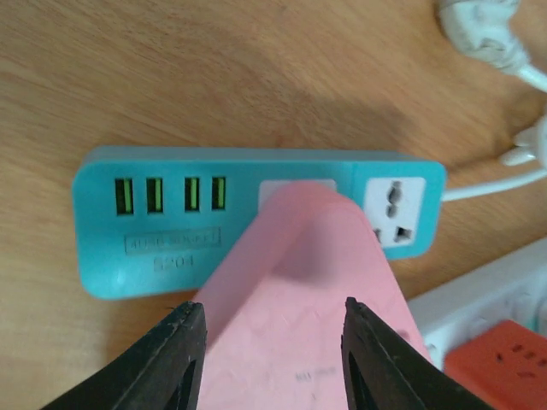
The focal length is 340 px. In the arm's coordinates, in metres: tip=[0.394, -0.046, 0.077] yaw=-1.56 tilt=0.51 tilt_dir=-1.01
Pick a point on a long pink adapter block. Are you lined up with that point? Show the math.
Long pink adapter block: at (308, 254)
Where the gripper would land: (261, 307)
Offset right in the image ≈ 0.016 m
Offset up in the image ≈ 0.016 m
Image right, in the arm's axes = (cos(yaw), sin(yaw)) = (cos(-1.56), sin(-1.56)) = (0.011, -1.000)
Image up, in the arm's axes = (-sin(yaw), cos(yaw)) = (1.000, 0.011)
Move = offset right × image right + offset up × image up = 0.016 × (0.011, -1.000) + 0.016 × (1.000, 0.011) = (0.016, -0.016) m
Target = tip + move = (0.394, -0.046) + (0.016, -0.016) = (0.410, -0.062) m
Distance to move = √(0.016² + (-0.016)²) = 0.023 m
Lined up (within 0.02 m)? 0.023 ≥ 0.02, so no
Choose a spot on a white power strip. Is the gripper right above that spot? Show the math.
White power strip: at (458, 311)
Where the gripper would land: (261, 307)
Offset right in the image ≈ 0.136 m
Offset up in the image ≈ -0.048 m
Image right, in the arm's axes = (cos(yaw), sin(yaw)) = (cos(-1.56), sin(-1.56)) = (0.011, -1.000)
Image up, in the arm's axes = (-sin(yaw), cos(yaw)) = (1.000, 0.011)
Move = offset right × image right + offset up × image up = 0.136 × (0.011, -1.000) + (-0.048) × (1.000, 0.011) = (-0.047, -0.137) m
Target = tip + move = (0.394, -0.046) + (-0.047, -0.137) = (0.347, -0.183) m
Distance to move = √((-0.047)² + (-0.137)²) = 0.145 m
Lined up (within 0.02 m)? 0.145 ≥ 0.02, so no
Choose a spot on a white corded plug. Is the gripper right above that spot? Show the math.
White corded plug: at (475, 25)
Where the gripper would land: (261, 307)
Offset right in the image ≈ 0.128 m
Offset up in the image ≈ 0.106 m
Image right, in the arm's axes = (cos(yaw), sin(yaw)) = (cos(-1.56), sin(-1.56)) = (0.011, -1.000)
Image up, in the arm's axes = (-sin(yaw), cos(yaw)) = (1.000, 0.011)
Move = offset right × image right + offset up × image up = 0.128 × (0.011, -1.000) + 0.106 × (1.000, 0.011) = (0.107, -0.127) m
Target = tip + move = (0.394, -0.046) + (0.107, -0.127) = (0.501, -0.173) m
Distance to move = √(0.107² + (-0.127)²) = 0.166 m
Lined up (within 0.02 m)? 0.166 ≥ 0.02, so no
